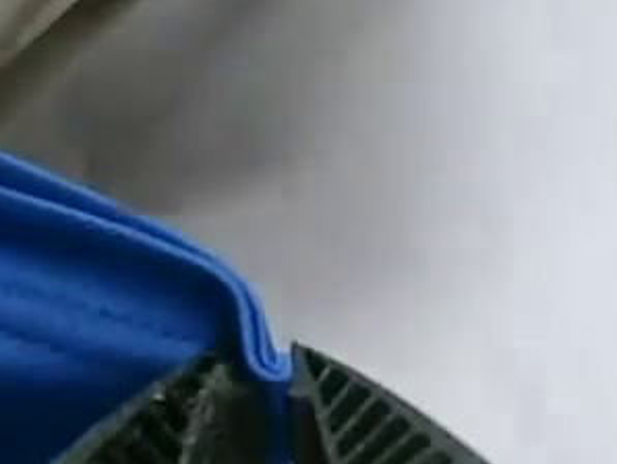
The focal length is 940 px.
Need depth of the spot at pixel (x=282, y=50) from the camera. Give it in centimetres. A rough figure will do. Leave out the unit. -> 62
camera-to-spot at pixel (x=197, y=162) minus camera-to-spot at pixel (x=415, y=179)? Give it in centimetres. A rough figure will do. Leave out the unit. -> 9
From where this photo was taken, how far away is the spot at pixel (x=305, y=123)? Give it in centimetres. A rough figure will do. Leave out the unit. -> 60
